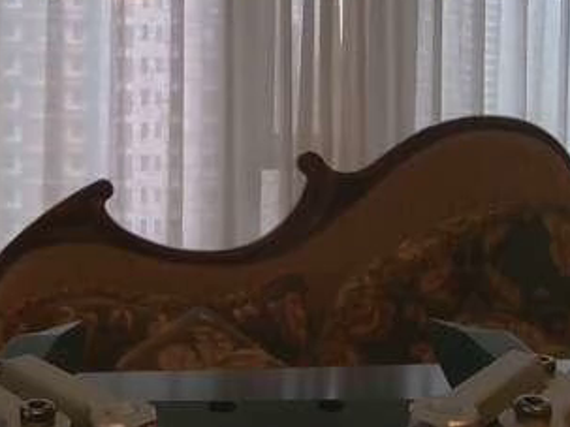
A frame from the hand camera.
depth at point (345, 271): 1868 millimetres
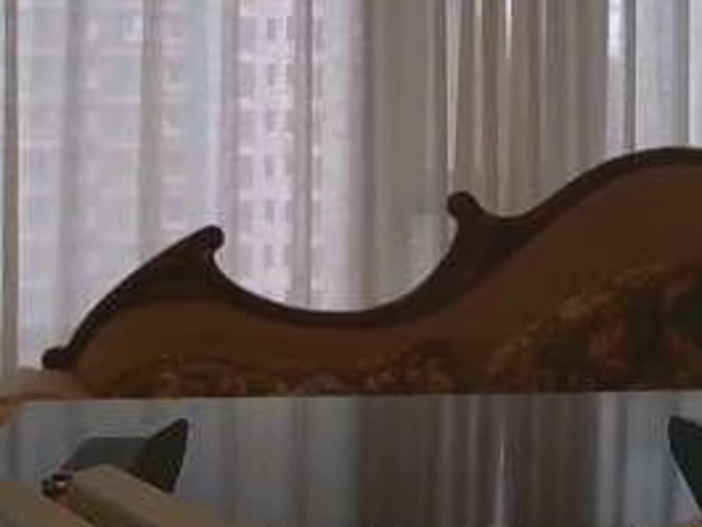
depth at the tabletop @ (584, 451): 828 millimetres
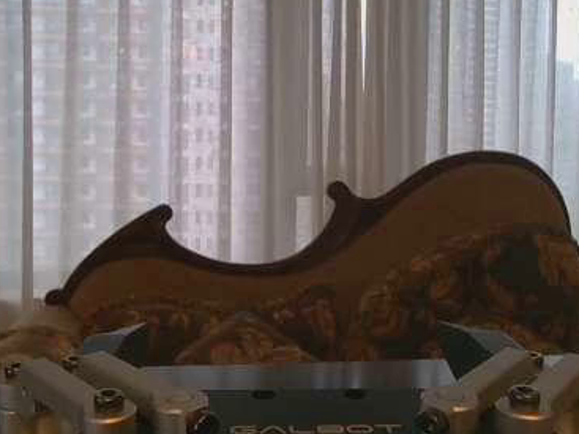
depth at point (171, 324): 1639 millimetres
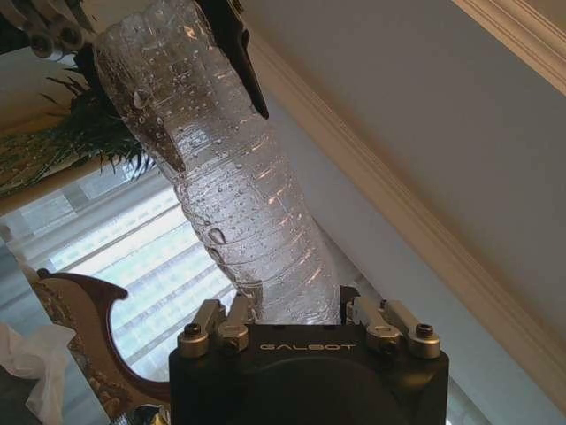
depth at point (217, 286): 2393 millimetres
